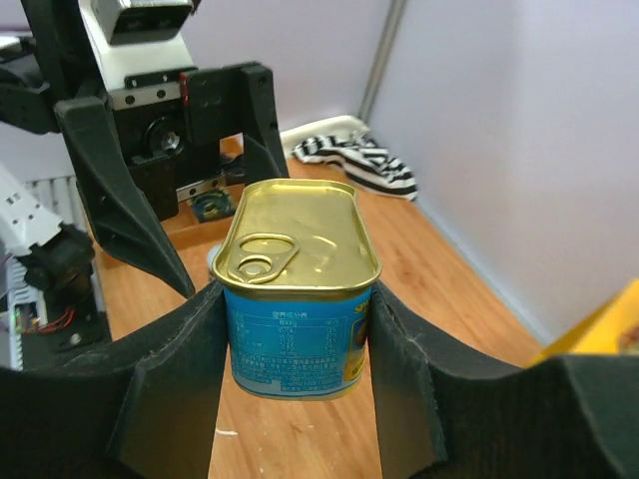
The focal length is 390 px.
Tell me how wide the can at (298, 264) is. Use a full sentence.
The width of the can at (298, 264) is 1.8 inches.
